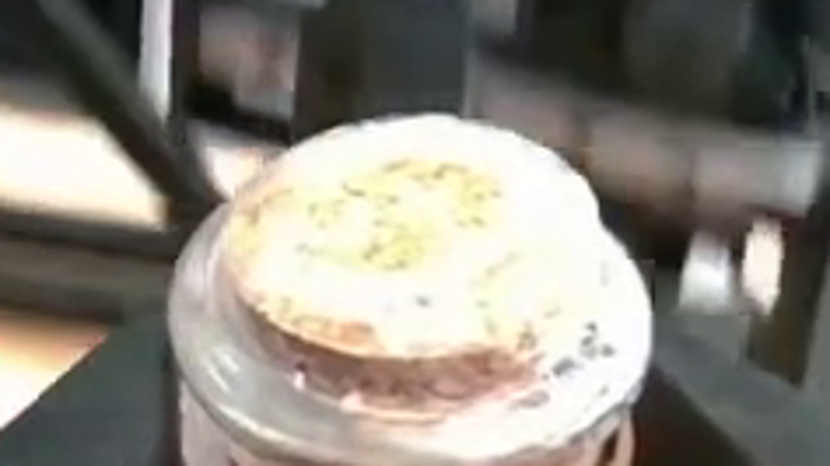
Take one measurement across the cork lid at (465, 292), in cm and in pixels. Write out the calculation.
Real size ≈ 3.8 cm
Edge pixels: (176, 292), (642, 292)
Apparent size = 642 - 176 = 466 px
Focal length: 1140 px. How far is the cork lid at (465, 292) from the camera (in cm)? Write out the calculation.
Distance = focal length × real size / apparent size = 1140 × 3.8 / 466 = 9.3 cm
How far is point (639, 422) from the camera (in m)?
0.093
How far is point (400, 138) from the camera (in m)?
0.103
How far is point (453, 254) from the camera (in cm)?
9.1
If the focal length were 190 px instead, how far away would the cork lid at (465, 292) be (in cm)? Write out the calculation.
Distance = focal length × real size / apparent size = 190 × 3.8 / 466 = 1.5 cm
